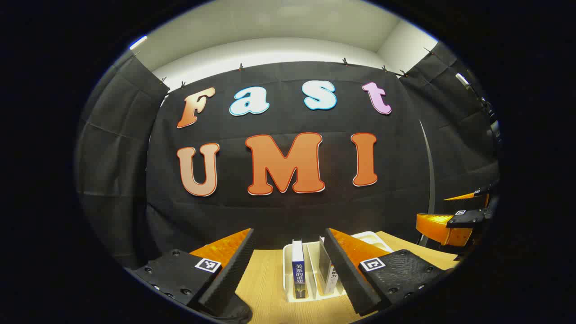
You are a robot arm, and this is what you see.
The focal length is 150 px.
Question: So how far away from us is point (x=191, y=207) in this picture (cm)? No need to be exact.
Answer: around 72 cm

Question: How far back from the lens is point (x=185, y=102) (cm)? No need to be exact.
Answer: around 74 cm

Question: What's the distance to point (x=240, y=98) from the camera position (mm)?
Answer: around 753 mm

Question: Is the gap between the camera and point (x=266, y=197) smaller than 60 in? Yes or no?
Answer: yes

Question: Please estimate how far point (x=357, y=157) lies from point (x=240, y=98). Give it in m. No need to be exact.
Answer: around 0.79 m

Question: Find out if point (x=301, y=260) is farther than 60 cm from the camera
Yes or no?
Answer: no

